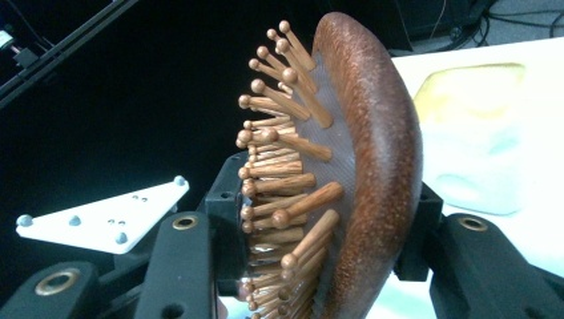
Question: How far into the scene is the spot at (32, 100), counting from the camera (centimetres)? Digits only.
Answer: 82.0

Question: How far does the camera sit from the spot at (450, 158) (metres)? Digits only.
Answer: 0.218

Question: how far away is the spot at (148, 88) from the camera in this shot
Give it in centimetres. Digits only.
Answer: 102.3

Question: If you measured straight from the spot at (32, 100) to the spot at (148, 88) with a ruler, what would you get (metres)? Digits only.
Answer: 0.324

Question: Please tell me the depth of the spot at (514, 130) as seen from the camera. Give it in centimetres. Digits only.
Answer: 18.6

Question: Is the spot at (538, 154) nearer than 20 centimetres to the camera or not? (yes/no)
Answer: No.

